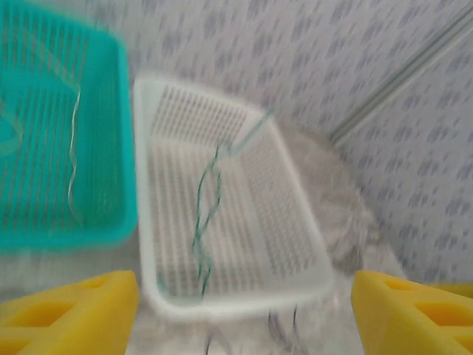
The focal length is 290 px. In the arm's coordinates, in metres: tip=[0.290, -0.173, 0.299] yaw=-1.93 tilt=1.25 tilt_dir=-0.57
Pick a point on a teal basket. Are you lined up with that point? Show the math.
Teal basket: at (68, 188)
Spot straight below the gripper: below the picture
Error right in the picture ~ -0.095 m
Error up in the picture ~ 0.204 m
Picture right, in the arm's axes = (cos(yaw), sin(yaw)) = (cos(-1.93), sin(-1.93)) = (-0.352, -0.936)
Picture up, in the arm's axes = (-sin(yaw), cos(yaw)) = (0.936, -0.352)
Move = error right * picture right + error up * picture up = -0.095 * (-0.352, -0.936) + 0.204 * (0.936, -0.352) = (0.224, 0.017) m
New position = tip + move = (0.290, -0.173) + (0.224, 0.017) = (0.514, -0.156) m
Length of the move = sqrt(0.224**2 + 0.017**2) = 0.225 m
Lined up (within 0.02 m)? 0.225 >= 0.02, so no
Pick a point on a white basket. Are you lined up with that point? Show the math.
White basket: at (261, 239)
Spot straight below the gripper: below the picture
Error right in the picture ~ 0.203 m
Error up in the picture ~ 0.217 m
Picture right, in the arm's axes = (cos(yaw), sin(yaw)) = (cos(-1.93), sin(-1.93)) = (-0.352, -0.936)
Picture up, in the arm's axes = (-sin(yaw), cos(yaw)) = (0.936, -0.352)
Move = error right * picture right + error up * picture up = 0.203 * (-0.352, -0.936) + 0.217 * (0.936, -0.352) = (0.132, -0.266) m
New position = tip + move = (0.290, -0.173) + (0.132, -0.266) = (0.422, -0.439) m
Length of the move = sqrt(0.132**2 + (-0.266)**2) = 0.297 m
Lined up (within 0.02 m)? 0.297 >= 0.02, so no
